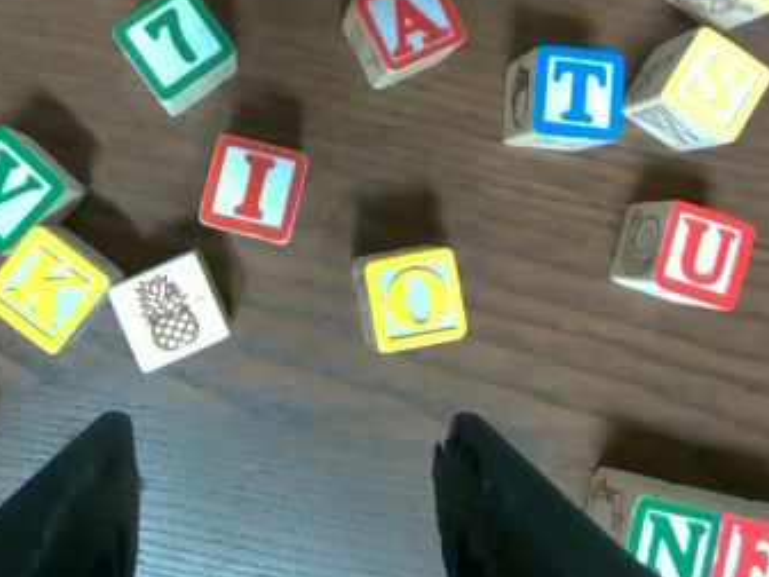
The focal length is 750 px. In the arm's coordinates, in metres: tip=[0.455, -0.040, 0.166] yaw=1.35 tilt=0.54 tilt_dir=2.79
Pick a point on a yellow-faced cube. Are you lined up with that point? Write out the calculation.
Yellow-faced cube: pixel (410, 303)
Where the gripper would land: (242, 327)
Error right in the picture ~ 0.053 m
Error up in the picture ~ 0.011 m
Picture right, in the arm's axes = (cos(yaw), sin(yaw)) = (cos(1.35), sin(1.35)) = (0.219, 0.976)
Picture up, in the arm's axes = (-sin(yaw), cos(yaw)) = (-0.976, 0.219)
Move = error right * picture right + error up * picture up = 0.053 * (0.219, 0.976) + 0.011 * (-0.976, 0.219) = (0.001, 0.054) m
Goal = tip + move = (0.455, -0.040) + (0.001, 0.054) = (0.456, 0.014) m
Length of the move = sqrt(0.001**2 + 0.054**2) = 0.054 m
Lined up (within 0.02 m)? 0.054 >= 0.02, so no
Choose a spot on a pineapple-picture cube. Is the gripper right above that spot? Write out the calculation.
Pineapple-picture cube: pixel (168, 303)
Where the gripper would land: (242, 327)
Error right in the picture ~ -0.024 m
Error up in the picture ~ 0.010 m
Picture right, in the arm's axes = (cos(yaw), sin(yaw)) = (cos(1.35), sin(1.35)) = (0.219, 0.976)
Picture up, in the arm's axes = (-sin(yaw), cos(yaw)) = (-0.976, 0.219)
Move = error right * picture right + error up * picture up = -0.024 * (0.219, 0.976) + 0.010 * (-0.976, 0.219) = (-0.015, -0.021) m
Goal = tip + move = (0.455, -0.040) + (-0.015, -0.021) = (0.440, -0.061) m
Length of the move = sqrt((-0.015)**2 + (-0.021)**2) = 0.026 m
Lined up (within 0.02 m)? 0.026 >= 0.02, so no
